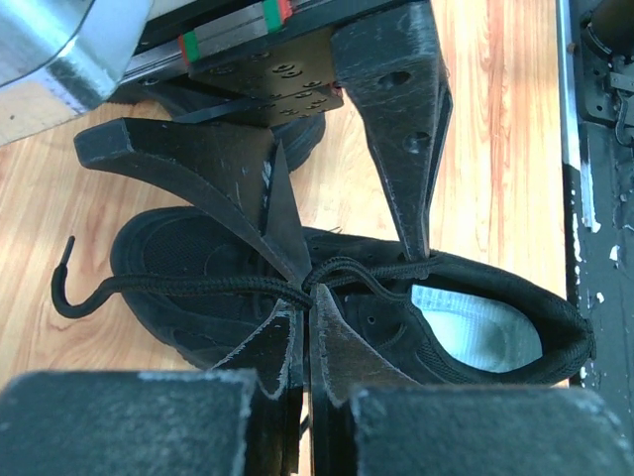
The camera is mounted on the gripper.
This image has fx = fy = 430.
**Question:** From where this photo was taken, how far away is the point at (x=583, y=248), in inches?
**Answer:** 14.3 in

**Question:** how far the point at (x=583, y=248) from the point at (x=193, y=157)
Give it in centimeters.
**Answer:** 35.1 cm

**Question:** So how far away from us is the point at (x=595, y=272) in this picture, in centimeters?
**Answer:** 35.9 cm

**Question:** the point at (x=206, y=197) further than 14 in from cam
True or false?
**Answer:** False

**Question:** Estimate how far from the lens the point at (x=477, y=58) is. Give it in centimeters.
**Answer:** 40.5 cm

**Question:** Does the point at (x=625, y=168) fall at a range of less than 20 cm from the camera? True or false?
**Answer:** False

